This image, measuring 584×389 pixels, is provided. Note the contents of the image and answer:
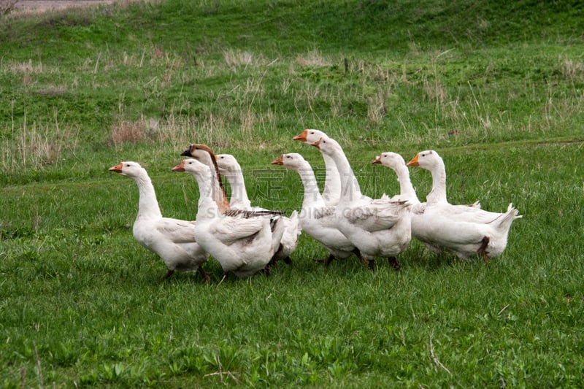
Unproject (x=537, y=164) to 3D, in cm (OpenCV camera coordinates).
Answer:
(489, -60, 2666)

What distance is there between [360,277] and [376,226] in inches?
25.2

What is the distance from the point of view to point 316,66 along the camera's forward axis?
168 ft

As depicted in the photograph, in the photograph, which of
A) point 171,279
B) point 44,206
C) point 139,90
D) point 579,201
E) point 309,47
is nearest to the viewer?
point 171,279

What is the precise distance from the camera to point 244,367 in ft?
36.5

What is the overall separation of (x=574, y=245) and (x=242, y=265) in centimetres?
428

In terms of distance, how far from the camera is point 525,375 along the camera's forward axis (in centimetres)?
1054

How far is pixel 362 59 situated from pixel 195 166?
38391 mm

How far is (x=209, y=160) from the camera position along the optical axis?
18.0 m

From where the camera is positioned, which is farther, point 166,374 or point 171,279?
point 171,279

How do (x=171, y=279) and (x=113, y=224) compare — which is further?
(x=113, y=224)

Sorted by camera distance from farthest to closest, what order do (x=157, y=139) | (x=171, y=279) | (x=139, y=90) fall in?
(x=139, y=90) > (x=157, y=139) > (x=171, y=279)

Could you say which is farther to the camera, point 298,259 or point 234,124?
point 234,124

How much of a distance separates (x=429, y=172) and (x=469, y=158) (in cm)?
127

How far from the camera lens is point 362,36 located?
7050cm

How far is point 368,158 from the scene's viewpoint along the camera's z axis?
102ft

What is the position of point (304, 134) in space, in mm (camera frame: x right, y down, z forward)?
(178, -834, 18656)

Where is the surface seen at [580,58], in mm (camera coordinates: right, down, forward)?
(10403, -4892, 48219)

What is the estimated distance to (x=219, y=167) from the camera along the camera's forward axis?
19.4 meters

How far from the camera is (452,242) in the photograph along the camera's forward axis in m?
16.4

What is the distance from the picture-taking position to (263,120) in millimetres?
38812

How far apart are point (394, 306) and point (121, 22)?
67981mm

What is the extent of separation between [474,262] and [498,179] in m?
9.02
